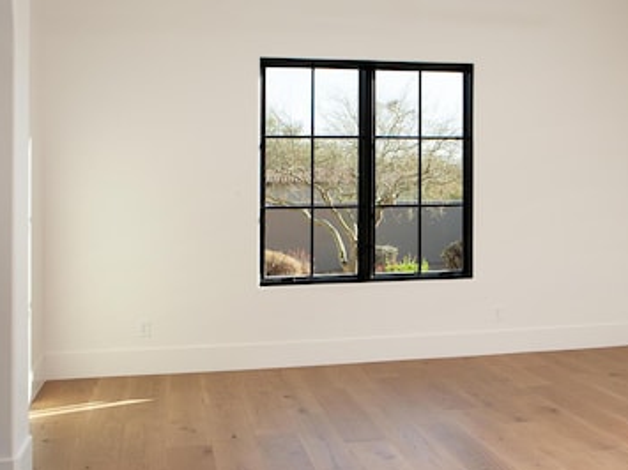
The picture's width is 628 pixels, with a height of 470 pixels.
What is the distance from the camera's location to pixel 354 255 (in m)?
5.28

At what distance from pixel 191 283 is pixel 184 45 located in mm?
1627

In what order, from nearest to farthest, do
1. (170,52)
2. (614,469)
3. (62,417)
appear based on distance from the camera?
(614,469), (62,417), (170,52)

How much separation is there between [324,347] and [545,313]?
174 centimetres

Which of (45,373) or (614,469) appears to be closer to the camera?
(614,469)

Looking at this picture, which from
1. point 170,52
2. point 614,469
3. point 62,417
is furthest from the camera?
point 170,52

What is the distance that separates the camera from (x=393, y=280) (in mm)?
5272

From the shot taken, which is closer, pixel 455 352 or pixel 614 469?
pixel 614 469

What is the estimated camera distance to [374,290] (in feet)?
17.1

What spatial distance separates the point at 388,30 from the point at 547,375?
2.64 meters

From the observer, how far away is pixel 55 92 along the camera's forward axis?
477 centimetres

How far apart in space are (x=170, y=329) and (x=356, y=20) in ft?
8.28

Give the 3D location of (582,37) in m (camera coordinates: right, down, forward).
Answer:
(2.09, -1.53, 5.42)

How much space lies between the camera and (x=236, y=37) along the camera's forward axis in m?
4.92

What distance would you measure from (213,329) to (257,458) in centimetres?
163

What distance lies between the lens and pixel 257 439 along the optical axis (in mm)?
3761

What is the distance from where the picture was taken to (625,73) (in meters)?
5.52

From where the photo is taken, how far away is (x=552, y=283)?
216 inches

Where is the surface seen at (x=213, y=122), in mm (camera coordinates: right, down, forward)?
(-691, -775, 4940)

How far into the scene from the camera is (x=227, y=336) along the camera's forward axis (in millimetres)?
5043

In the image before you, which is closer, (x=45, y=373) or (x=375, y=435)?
(x=375, y=435)

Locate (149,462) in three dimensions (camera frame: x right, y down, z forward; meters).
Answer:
(-0.76, 1.05, 3.47)

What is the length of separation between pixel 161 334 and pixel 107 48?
6.42 ft
